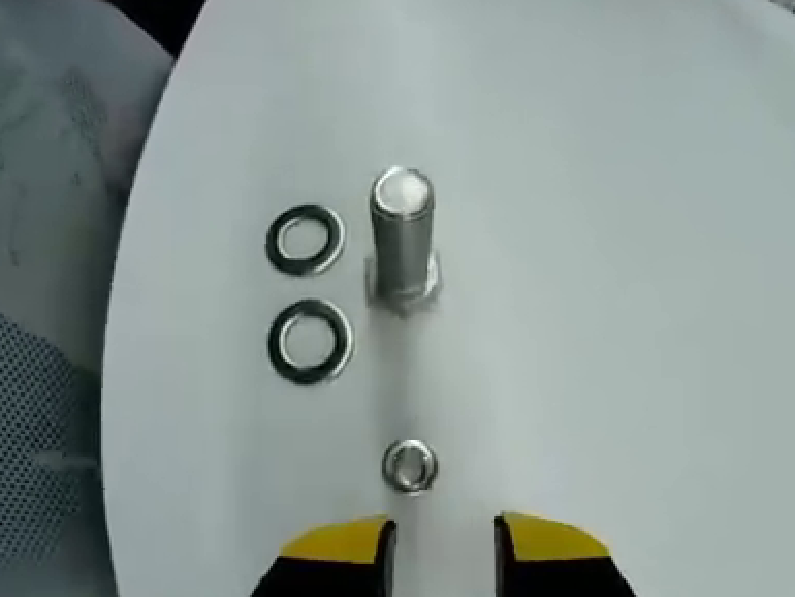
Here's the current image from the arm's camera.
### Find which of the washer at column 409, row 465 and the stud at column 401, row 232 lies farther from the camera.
washer

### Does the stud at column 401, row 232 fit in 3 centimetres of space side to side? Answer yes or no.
yes

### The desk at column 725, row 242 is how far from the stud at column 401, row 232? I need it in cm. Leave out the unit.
19.5

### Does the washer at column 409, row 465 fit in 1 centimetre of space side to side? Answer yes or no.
no

